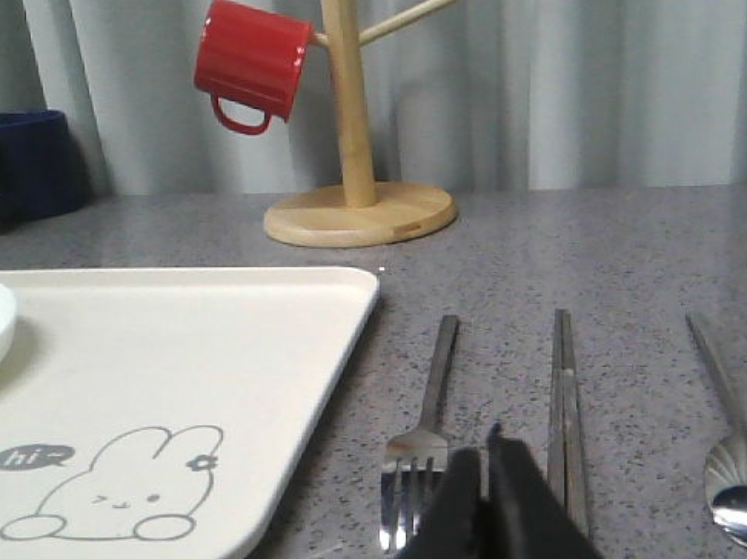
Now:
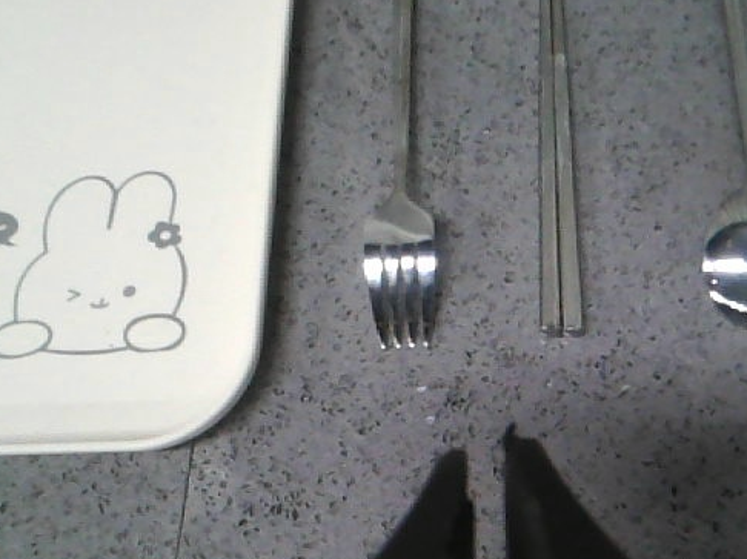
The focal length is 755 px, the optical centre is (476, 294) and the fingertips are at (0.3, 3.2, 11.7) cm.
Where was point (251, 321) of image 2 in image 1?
[260, 512]
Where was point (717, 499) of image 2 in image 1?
out of view
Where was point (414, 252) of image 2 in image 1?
[429, 463]
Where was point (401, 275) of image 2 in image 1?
[414, 480]
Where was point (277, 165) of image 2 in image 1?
[317, 420]
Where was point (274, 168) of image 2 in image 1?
[313, 421]
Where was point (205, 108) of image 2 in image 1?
[267, 392]
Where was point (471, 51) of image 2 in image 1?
[495, 371]
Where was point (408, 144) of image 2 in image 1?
[435, 410]
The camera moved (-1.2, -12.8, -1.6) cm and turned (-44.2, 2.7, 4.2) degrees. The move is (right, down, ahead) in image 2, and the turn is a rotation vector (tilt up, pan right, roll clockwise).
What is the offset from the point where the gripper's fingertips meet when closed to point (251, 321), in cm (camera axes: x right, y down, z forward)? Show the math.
Same point in image 1: (260, 512)
Lens distortion: small
Without the rotation = (260, 512) rotated by (44.2, -2.7, -4.2) degrees = (195, -90)
Disparity in y = -90 - 321 = -411 px
Pixels from centre = -90 - 294 = -384 px
Depth = (focal length * move down - pixels from centre * move ahead) / disparity = (755 * (-12.8) - (-384) * (-1.6)) / (-411) = (-9664 - 614.4) / (-411) = -10278.4 / (-411) = 25.0 cm
Right of the camera = (x - centre x) * depth / focal length = (251 - 476) * 25.0 / 755 = -7.5 cm
Down from the camera = (y - centre y) * depth / focal length = (321 - 294) * 25.0 / 755 = 0.9 cm
Offset = (right, down, depth) - fingertips = (-7.5, 0.9, 25.0) - (0.3, 3.2, 11.7) = (-7.8, -2.3, 13.3) cm
Between the fingers? no
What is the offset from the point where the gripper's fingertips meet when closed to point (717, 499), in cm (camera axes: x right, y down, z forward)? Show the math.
Same point in image 1: out of view, so can't triangulate
Depth ~ 22.7 cm
Right of the camera = (x - centre x) * depth / focal length = (717 - 476) * 22.7 / 755 = 7.2 cm
Down from the camera = (y - centre y) * depth / focal length = (499 - 294) * 22.7 / 755 = 6.2 cm
Offset = (right, down, depth) - fingertips = (7.2, 6.2, 22.7) - (0.3, 3.2, 11.7) = (6.9, 3.0, 11.0) cm
Between the fingers? no
